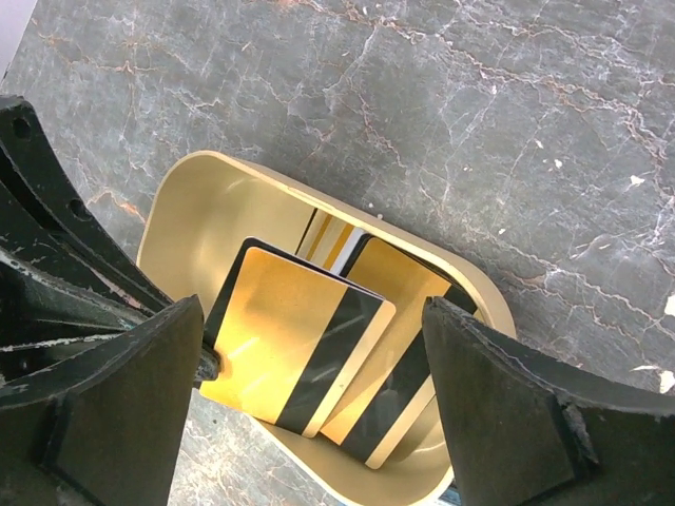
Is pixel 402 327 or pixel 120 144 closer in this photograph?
pixel 402 327

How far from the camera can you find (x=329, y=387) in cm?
17.8

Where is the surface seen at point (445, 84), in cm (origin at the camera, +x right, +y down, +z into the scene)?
(4.7, -7.4, 20.2)

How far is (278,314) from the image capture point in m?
0.163

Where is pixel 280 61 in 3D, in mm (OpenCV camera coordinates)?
(-32, -106, 251)

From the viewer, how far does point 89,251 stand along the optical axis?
16.1 cm

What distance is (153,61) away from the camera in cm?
31.0

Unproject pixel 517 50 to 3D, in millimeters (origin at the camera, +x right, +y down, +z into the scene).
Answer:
(72, -82, 187)

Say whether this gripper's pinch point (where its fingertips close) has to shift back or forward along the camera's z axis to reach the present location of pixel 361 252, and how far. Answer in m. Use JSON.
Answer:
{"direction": "forward", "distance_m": 0.033}

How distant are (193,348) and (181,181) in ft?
0.424

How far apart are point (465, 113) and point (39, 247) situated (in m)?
0.171

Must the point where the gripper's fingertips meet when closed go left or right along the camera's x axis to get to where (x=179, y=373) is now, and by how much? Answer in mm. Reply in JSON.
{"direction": "left", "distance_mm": 34}

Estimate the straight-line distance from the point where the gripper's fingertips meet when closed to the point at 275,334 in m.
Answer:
0.026

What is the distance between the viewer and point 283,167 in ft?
0.813

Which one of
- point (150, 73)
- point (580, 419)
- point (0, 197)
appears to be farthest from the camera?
point (150, 73)

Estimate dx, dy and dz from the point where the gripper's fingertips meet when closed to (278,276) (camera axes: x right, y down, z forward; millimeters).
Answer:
(-11, -9, 5)

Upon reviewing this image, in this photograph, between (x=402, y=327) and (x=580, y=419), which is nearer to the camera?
(x=580, y=419)

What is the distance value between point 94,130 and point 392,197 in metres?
0.264

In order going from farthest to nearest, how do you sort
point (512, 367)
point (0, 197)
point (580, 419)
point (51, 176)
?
point (51, 176) → point (0, 197) → point (512, 367) → point (580, 419)

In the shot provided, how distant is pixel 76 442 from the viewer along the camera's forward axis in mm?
69

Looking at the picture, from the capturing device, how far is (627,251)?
16.6cm

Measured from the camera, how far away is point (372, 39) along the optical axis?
221 millimetres

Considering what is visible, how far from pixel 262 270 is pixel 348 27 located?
143 millimetres

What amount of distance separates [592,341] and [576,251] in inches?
1.31

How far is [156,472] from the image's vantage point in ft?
0.341

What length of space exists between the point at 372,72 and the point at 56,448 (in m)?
0.203

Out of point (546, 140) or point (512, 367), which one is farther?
point (546, 140)
